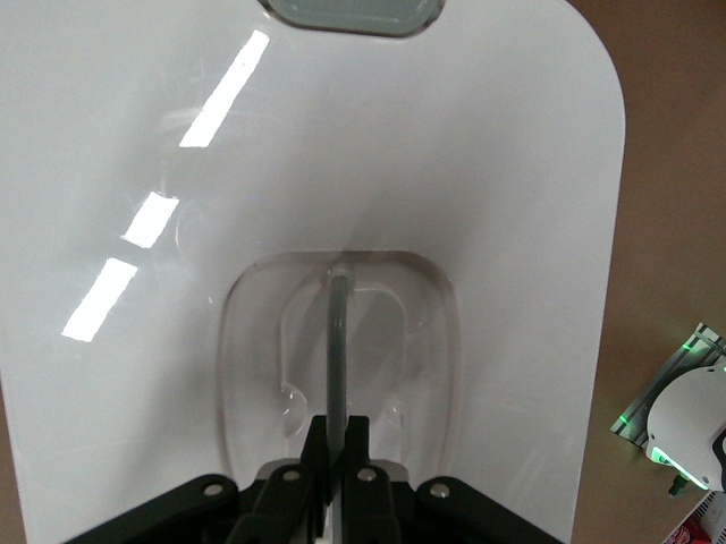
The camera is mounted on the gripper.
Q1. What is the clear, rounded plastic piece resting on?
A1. The glossy white surface

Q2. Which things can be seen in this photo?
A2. A glossy white surface with a clear plastic piece, a grey rod, a black gripper, a brown surface and a white device with green lights are in view.

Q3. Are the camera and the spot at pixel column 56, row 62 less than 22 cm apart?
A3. Yes.

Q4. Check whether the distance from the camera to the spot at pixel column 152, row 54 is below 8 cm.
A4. No.

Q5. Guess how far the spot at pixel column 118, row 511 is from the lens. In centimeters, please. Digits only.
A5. 17.6

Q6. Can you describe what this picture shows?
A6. A black gripper holds a thin grey rod over a clear plastic piece on a shiny white surface, with a green-lit device off to the right.

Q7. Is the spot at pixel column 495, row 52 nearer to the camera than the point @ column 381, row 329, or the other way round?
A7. spot at pixel column 495, row 52

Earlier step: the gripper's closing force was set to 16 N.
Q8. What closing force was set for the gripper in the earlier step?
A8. The gripper's closing force was set to 16 N.

